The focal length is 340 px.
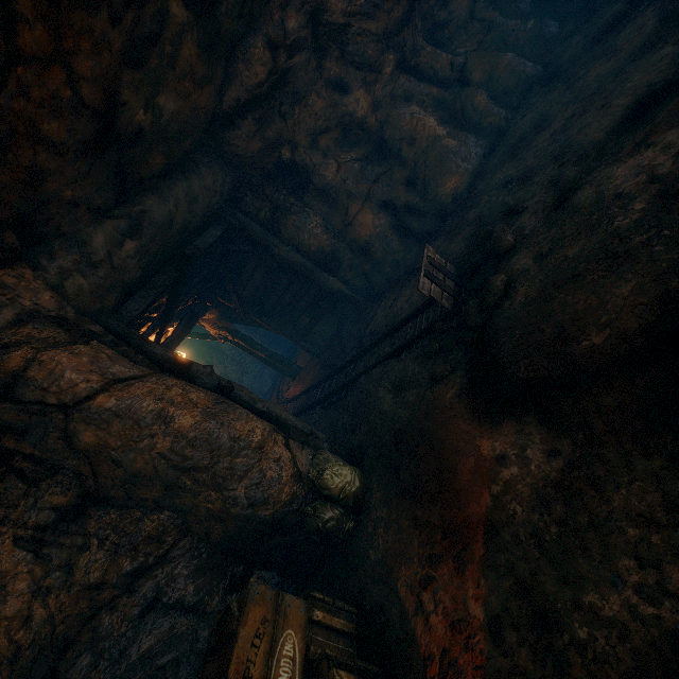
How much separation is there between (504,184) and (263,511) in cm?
649

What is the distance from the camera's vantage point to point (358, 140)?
871 cm

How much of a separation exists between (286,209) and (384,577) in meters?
7.76

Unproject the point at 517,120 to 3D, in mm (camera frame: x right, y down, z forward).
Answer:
(3762, -4638, 7188)

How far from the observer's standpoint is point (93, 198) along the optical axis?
4.59m

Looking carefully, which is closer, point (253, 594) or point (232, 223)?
point (253, 594)

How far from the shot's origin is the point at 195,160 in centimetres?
696

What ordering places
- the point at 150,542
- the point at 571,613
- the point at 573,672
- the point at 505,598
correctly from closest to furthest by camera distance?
the point at 573,672 < the point at 571,613 < the point at 505,598 < the point at 150,542

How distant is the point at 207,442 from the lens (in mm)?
4242

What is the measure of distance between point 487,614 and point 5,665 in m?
3.83

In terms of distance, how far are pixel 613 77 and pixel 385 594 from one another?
7.34 meters

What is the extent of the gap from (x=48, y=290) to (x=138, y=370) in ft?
4.74

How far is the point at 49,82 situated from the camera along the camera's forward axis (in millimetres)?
2926

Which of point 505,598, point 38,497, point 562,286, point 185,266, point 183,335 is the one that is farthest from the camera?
point 183,335

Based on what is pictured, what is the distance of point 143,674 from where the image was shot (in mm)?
3471

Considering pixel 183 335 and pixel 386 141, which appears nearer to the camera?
pixel 386 141

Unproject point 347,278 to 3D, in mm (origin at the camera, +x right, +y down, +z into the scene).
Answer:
(214, -1638, 9117)

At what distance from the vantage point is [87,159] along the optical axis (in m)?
3.98

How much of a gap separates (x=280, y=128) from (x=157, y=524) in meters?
7.69

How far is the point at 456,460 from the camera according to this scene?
325cm

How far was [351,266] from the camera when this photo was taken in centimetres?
909

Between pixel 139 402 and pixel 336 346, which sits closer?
pixel 139 402

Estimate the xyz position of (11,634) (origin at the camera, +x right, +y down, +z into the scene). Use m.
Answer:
(-2.80, 2.52, 2.89)
